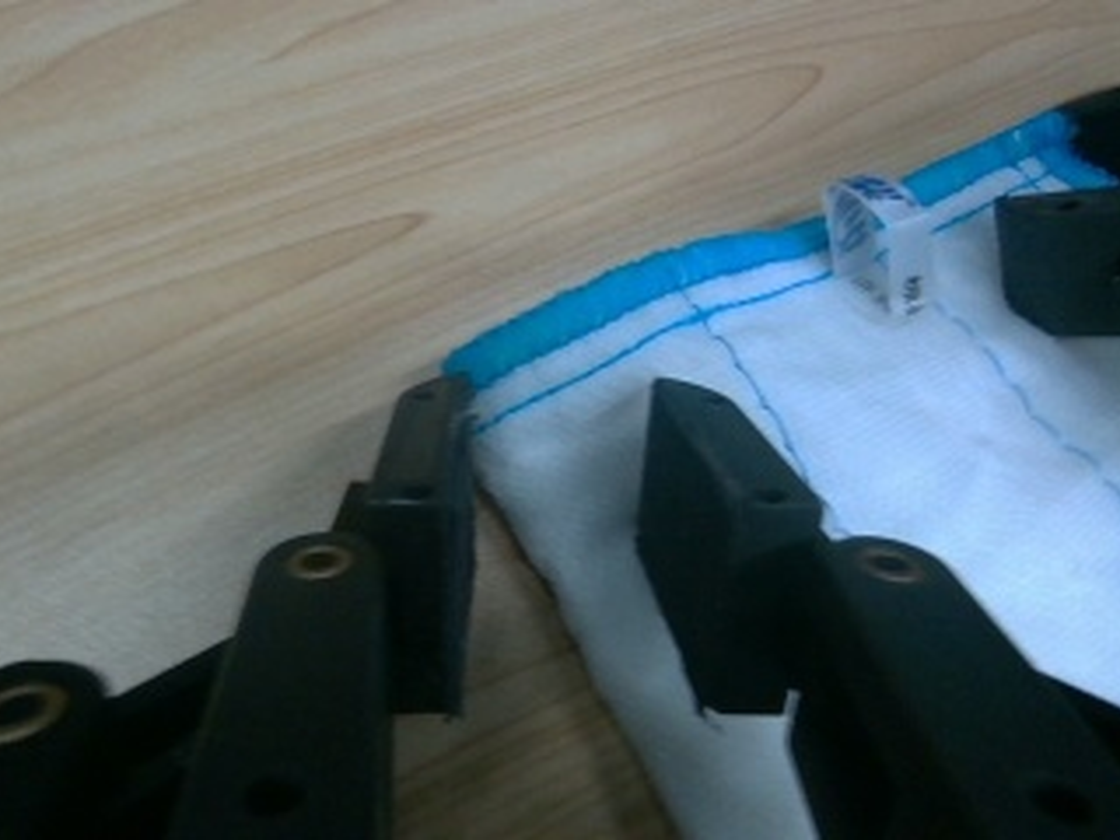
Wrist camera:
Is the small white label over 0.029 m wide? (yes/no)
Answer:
No.
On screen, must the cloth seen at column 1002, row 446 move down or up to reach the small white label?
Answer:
Up.
